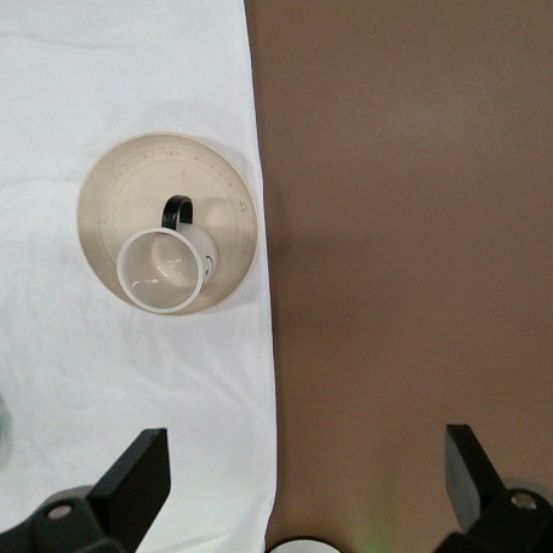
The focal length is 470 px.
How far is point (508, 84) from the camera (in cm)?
56.0
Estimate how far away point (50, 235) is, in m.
0.603
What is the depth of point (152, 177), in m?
0.581
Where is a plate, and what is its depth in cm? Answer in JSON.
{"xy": [146, 170], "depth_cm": 57.9}
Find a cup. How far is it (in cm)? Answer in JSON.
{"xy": [167, 262], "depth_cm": 60.2}
